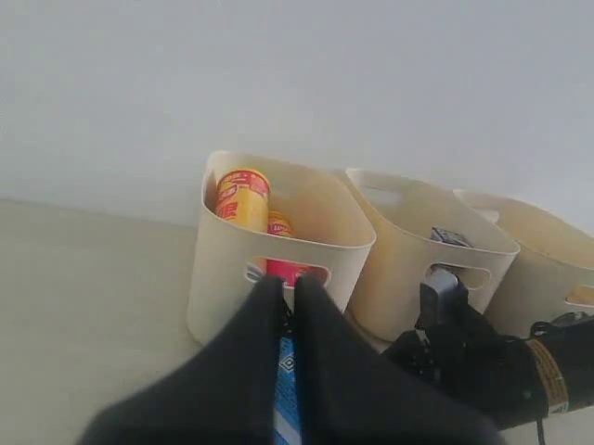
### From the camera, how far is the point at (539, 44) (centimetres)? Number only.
65.2

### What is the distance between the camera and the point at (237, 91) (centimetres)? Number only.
62.5

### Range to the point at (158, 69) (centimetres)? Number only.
60.0

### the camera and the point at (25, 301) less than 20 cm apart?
no

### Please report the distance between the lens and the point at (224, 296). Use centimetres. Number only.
42.6

